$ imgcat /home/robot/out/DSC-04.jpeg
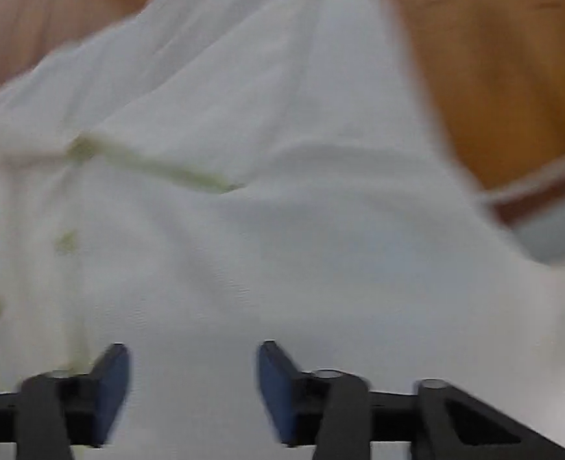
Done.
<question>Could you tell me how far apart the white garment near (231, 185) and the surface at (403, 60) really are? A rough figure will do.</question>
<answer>around 0.15 m</answer>
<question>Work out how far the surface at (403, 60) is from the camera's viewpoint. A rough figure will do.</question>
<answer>around 0.31 m</answer>
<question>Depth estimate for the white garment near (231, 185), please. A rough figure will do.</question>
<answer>around 0.31 m</answer>
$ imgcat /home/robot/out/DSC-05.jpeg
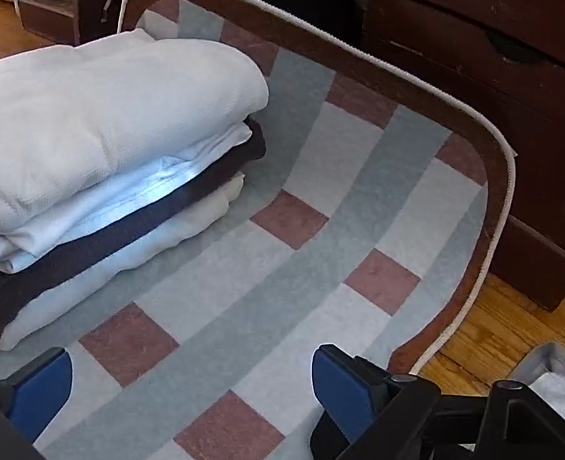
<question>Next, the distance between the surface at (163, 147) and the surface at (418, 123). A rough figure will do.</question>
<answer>around 0.25 m</answer>
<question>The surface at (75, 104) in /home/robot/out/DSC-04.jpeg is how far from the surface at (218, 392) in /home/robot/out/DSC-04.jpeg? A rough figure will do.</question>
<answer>around 0.29 m</answer>
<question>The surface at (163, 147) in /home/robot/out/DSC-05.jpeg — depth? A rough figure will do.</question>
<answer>around 0.40 m</answer>
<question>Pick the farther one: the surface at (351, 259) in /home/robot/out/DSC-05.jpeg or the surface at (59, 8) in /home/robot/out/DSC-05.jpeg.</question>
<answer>the surface at (59, 8) in /home/robot/out/DSC-05.jpeg</answer>
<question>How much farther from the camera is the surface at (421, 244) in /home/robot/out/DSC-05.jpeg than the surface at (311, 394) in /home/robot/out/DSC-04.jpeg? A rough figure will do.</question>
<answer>0.40 m</answer>
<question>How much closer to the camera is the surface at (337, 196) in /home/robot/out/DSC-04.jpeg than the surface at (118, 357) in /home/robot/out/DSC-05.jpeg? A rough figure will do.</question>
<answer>0.12 m</answer>
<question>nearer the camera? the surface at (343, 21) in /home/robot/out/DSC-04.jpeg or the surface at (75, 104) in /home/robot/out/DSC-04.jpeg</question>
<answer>the surface at (343, 21) in /home/robot/out/DSC-04.jpeg</answer>
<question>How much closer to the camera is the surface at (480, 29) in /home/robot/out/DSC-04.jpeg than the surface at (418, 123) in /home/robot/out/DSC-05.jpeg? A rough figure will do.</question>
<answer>0.15 m</answer>
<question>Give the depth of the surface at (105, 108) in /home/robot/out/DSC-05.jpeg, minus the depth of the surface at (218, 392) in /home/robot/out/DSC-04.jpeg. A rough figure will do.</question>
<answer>0.11 m</answer>
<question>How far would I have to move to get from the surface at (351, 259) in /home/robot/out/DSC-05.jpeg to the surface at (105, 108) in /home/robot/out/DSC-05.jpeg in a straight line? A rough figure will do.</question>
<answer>around 0.28 m</answer>
